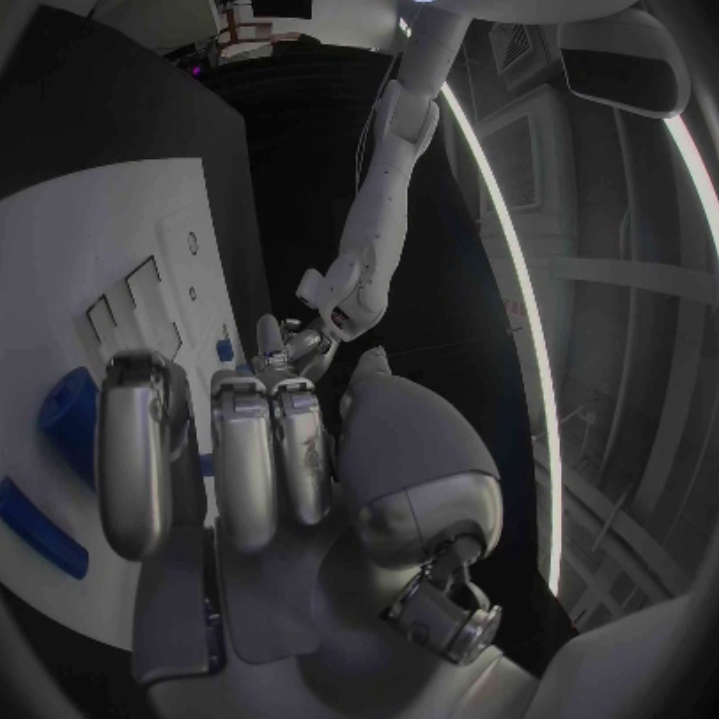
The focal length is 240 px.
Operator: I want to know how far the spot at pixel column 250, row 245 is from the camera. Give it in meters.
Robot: 0.556 m
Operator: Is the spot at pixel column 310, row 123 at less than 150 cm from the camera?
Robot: yes
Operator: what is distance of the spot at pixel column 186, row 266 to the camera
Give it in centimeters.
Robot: 20.5 cm
